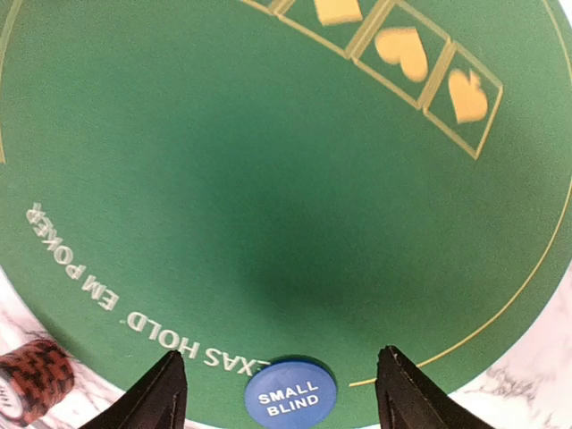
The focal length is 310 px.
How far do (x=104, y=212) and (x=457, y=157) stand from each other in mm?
184

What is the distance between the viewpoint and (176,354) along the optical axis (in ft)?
0.29

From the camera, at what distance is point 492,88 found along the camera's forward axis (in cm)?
14.5

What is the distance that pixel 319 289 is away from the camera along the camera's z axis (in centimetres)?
14.3

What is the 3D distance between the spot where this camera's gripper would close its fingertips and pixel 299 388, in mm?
62

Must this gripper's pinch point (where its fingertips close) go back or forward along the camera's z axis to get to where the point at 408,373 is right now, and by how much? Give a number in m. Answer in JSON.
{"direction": "back", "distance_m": 0.021}

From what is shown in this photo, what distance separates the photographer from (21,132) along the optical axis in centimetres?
12.8

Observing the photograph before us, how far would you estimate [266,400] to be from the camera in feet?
0.46

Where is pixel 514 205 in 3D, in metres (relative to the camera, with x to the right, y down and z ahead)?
(0.144, -0.004, 0.150)

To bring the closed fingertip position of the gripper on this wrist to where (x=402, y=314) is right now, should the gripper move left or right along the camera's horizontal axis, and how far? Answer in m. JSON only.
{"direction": "right", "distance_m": 0.064}

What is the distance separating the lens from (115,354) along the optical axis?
0.14m

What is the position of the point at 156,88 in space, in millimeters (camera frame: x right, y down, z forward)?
(-59, -60, 133)

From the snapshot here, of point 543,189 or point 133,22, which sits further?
point 543,189

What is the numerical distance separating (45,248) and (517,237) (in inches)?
10.81

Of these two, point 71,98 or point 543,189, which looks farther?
point 543,189

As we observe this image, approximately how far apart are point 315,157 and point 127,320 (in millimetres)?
124

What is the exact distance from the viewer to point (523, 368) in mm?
161

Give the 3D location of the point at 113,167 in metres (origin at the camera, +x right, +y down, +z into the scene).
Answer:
(-0.080, -0.022, 0.134)

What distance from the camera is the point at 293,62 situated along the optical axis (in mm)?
137

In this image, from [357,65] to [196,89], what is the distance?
0.262 ft

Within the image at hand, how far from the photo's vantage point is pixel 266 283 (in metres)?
0.14

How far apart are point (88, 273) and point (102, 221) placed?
1.13 inches

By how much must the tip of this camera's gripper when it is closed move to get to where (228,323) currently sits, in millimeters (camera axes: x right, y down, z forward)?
(-25, 2, 47)

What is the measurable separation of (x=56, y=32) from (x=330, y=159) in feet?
0.57
